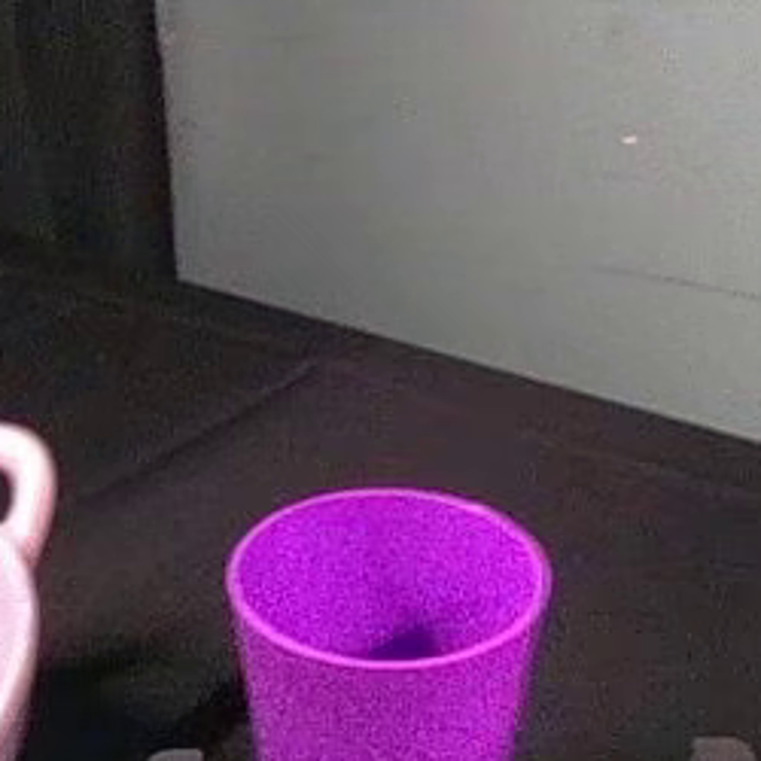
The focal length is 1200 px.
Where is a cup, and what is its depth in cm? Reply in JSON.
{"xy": [385, 601], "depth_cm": 28.0}
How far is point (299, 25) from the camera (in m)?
0.904
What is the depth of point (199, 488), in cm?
43.4
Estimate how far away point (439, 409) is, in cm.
49.4
